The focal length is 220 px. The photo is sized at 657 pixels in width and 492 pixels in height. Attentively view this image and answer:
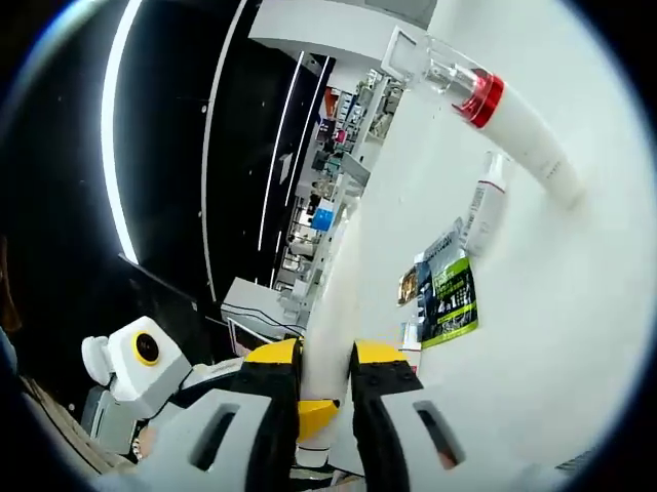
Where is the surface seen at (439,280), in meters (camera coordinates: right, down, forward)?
(0.157, 0.048, 0.268)

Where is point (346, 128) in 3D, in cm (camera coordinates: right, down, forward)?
(47.3, -277.4, 455.9)

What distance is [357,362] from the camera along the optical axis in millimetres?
85

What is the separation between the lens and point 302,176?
5.717m

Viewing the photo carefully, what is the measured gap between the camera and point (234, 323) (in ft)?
2.014

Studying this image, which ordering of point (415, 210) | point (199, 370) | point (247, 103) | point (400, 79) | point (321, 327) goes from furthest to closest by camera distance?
point (247, 103) > point (400, 79) > point (415, 210) > point (199, 370) > point (321, 327)

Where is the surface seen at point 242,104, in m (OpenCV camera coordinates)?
(-1.286, -2.186, 2.619)

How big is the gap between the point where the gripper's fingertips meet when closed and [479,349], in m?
0.150

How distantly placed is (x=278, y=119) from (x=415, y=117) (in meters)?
4.250

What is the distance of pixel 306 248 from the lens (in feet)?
16.258

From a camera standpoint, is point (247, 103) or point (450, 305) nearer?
point (450, 305)

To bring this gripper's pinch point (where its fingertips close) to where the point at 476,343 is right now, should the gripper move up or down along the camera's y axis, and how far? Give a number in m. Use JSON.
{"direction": "down", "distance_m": 0.044}

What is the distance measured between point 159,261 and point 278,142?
3560mm

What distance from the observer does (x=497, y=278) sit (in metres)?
0.166

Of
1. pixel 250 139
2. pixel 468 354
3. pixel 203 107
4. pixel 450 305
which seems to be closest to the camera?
pixel 468 354

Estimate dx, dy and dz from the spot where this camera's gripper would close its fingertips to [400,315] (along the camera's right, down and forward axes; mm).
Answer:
(121, 68, 226)

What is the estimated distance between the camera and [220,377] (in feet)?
0.435

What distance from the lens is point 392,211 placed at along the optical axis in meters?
0.574

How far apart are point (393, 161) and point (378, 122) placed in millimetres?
3990

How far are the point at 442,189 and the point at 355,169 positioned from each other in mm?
1856

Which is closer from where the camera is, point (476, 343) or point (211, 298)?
point (476, 343)

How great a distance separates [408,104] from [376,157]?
61.48 inches

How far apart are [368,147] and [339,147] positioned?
286.6 cm

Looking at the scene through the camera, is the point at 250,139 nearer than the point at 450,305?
No

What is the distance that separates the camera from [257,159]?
390.6 cm

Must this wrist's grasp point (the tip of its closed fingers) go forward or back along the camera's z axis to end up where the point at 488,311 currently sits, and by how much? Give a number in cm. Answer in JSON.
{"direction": "forward", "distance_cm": 3.7}

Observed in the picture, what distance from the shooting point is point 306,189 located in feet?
19.028
